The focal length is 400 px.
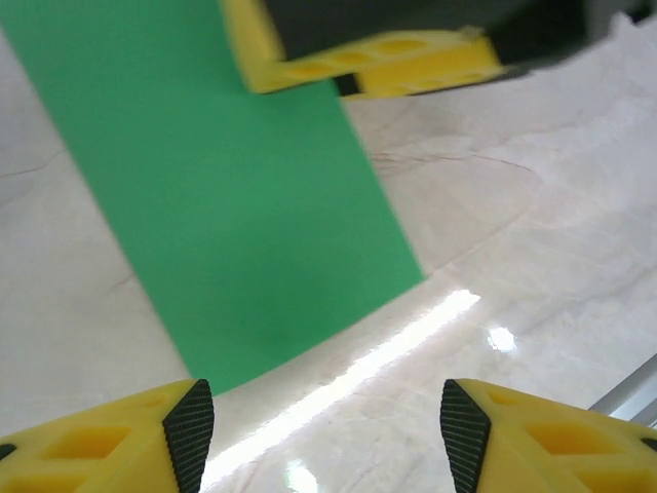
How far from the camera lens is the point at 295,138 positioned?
139 millimetres

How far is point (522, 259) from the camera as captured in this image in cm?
17.5

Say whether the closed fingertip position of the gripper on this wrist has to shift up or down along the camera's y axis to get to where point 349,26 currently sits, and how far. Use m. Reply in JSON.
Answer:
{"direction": "up", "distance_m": 0.075}

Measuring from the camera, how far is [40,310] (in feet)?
0.469

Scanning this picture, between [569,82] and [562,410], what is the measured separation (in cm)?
16.5

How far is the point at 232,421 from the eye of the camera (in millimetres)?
154

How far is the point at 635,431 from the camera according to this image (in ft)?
0.211

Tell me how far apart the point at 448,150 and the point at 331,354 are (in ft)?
0.321

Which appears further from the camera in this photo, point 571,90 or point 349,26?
point 571,90

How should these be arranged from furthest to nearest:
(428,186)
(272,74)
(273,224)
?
(428,186), (273,224), (272,74)

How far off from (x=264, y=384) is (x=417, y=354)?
63 millimetres

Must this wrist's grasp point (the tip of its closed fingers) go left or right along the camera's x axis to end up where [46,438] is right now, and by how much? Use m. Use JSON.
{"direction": "left", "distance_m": 0.046}

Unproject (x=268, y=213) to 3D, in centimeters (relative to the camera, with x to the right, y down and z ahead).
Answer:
(-1.9, -1.2, 14.3)

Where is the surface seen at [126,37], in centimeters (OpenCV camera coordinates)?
(-6.8, -7.3, 13.8)

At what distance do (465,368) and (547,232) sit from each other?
0.230 feet

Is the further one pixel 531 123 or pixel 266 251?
pixel 531 123

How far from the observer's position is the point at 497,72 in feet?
0.379

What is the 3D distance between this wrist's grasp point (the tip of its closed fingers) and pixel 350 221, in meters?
0.069

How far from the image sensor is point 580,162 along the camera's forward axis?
0.180 meters

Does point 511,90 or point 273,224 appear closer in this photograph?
point 273,224

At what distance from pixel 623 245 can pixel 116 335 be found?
22.1 centimetres

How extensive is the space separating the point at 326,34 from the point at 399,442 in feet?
0.505

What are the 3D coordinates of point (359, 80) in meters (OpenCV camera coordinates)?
(0.012, -0.053, 0.126)

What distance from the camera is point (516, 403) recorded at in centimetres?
7.5

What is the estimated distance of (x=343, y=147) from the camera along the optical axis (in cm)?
13.9

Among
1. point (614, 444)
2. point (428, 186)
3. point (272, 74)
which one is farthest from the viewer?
point (428, 186)

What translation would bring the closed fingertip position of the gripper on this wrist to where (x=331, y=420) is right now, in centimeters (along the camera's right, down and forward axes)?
(0.3, 3.4, 6.8)
